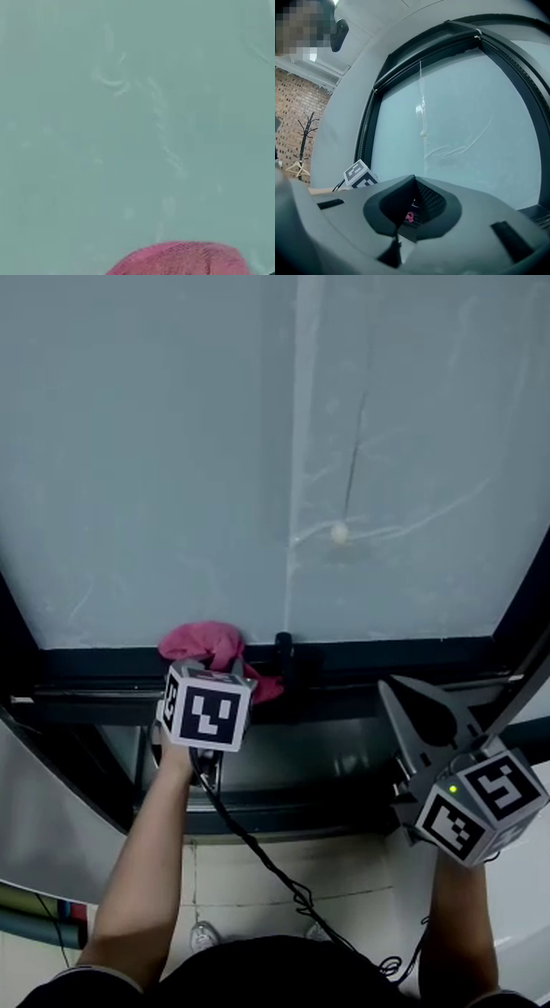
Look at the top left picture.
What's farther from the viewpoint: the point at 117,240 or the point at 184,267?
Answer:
The point at 117,240
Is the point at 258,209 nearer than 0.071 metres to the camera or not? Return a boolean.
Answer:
False
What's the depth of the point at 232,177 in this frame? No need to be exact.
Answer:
0.11 metres
